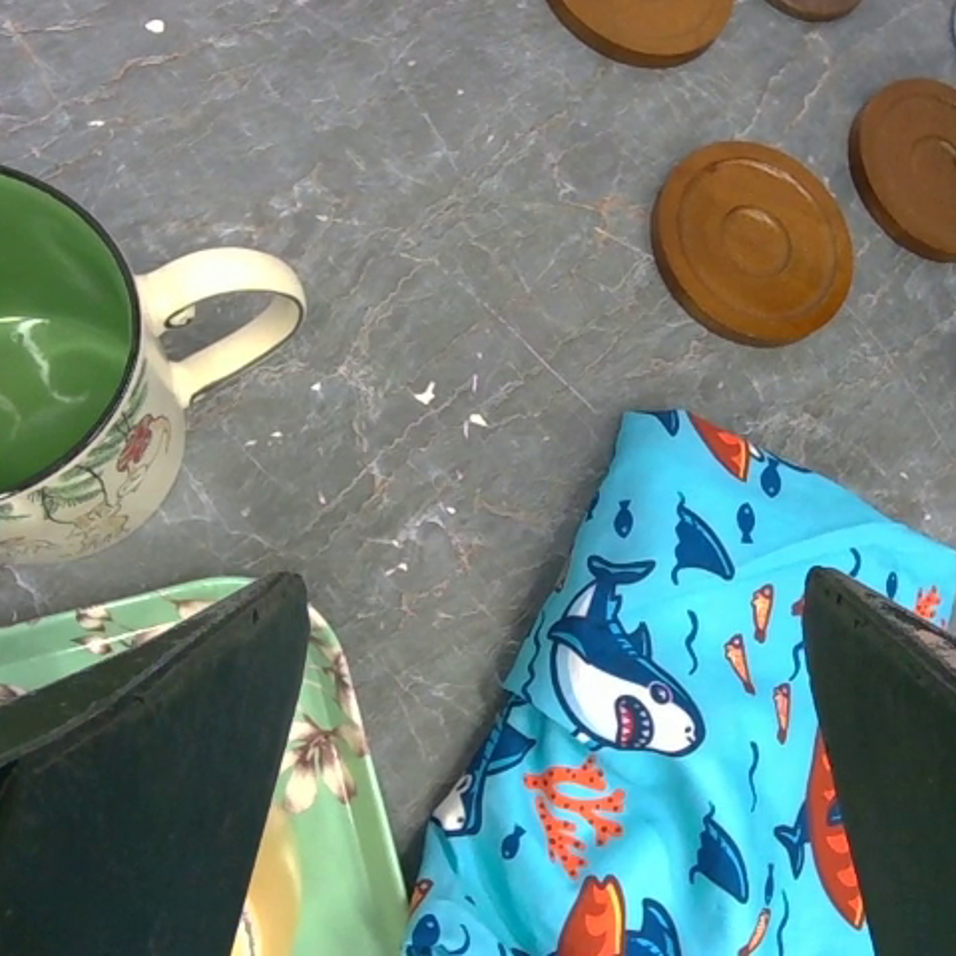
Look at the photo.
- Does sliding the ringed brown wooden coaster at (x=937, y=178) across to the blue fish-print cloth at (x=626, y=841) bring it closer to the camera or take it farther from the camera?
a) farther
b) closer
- b
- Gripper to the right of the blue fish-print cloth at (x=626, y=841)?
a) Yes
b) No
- b
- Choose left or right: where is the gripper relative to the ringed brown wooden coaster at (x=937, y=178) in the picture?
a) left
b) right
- a
